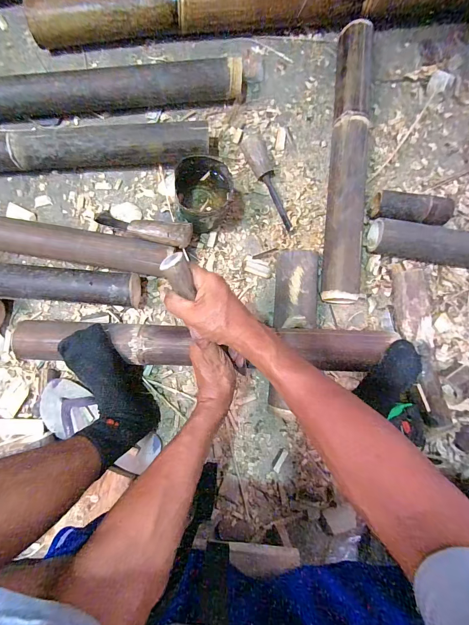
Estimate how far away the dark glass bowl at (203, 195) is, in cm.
55.3
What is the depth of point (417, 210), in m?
0.557
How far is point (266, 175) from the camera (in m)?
0.571
